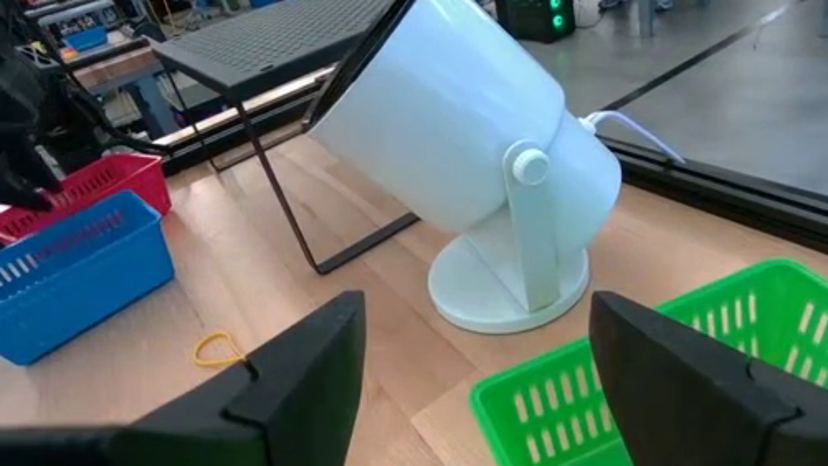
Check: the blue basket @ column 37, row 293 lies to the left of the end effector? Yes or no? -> yes
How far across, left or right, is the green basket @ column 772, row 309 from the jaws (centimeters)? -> 13.8 cm to the right
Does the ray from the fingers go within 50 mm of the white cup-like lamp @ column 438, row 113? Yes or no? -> yes
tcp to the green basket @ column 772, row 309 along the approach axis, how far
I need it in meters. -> about 0.112 m
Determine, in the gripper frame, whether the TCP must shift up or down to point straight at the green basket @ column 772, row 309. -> down
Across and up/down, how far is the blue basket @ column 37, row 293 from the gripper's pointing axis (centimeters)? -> 29.6 cm to the left, 12.4 cm down
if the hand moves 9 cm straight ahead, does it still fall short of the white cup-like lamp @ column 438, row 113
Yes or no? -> yes
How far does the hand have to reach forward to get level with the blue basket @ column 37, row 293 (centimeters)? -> about 24.3 cm
